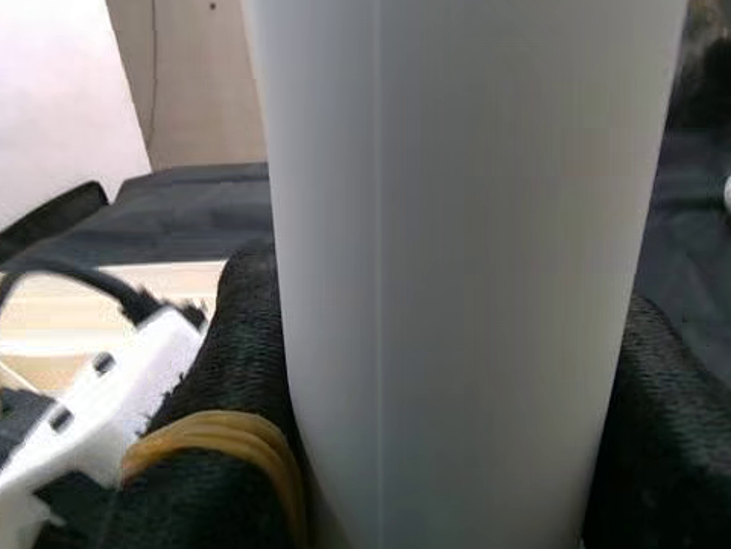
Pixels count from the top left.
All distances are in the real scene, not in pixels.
(1) I'd like to know the distance between point <698, 387> and point <512, 523>. Answer in a sentence.
Solution: The distance is about 2.3 centimetres.
(2) How far from the camera would you say the point at <473, 251> is? Tell me briefly.
Solution: 5.7 centimetres or so.
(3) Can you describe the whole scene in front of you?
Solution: A large, smooth, pale object with a thin vertical line down it fills the middle of my view, between my two dark, textured fingers. Behind it are dark surfaces and a pale wall. At the lower left there is a white piece with slots in it and a dark cable nearby.
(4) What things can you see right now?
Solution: I can see a large pale tapering object, my dark gripper fingers, a tan band, a white slotted piece, a dark cable, dark surfaces and a pale wall.
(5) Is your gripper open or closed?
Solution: My gripper is open, with its fingers spread apart on either side of my view.
(6) Find the distance between the point at <473, 251> and point <473, 409>. Answer in a sentence.
Solution: My estimate is 1.4 centimetres.
